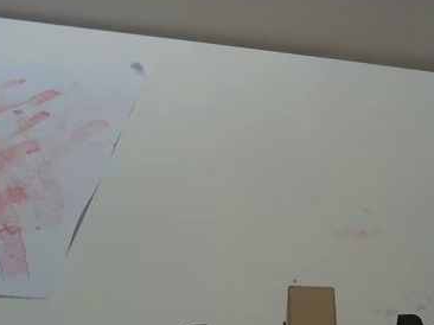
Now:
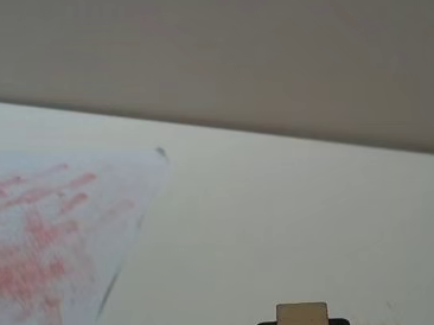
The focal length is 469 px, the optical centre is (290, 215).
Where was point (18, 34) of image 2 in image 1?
out of view
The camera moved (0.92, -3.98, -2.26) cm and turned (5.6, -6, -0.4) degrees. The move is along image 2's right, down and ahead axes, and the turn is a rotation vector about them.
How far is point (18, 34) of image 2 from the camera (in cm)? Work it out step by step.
Match in image 1: out of view, so can't triangulate
Depth by eye ≈ 44.2 cm
